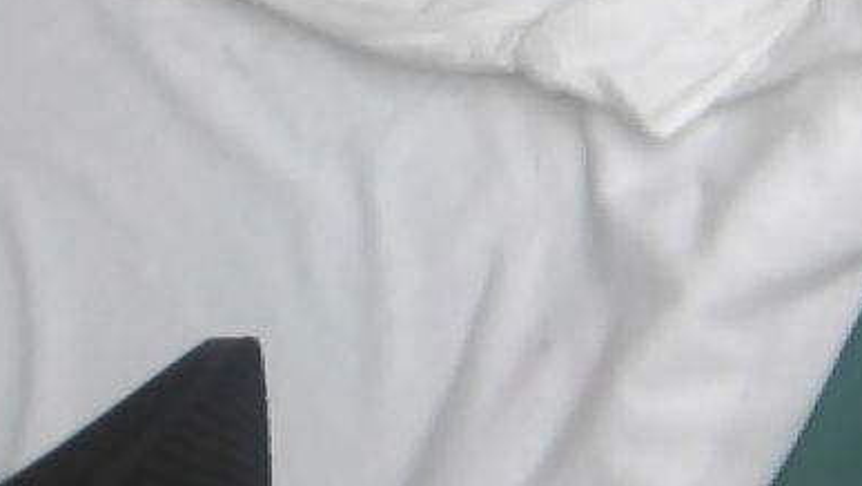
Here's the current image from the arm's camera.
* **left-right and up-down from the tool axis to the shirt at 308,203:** left 10.6 centimeters and down 10.6 centimeters
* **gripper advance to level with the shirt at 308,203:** 29.1 centimeters
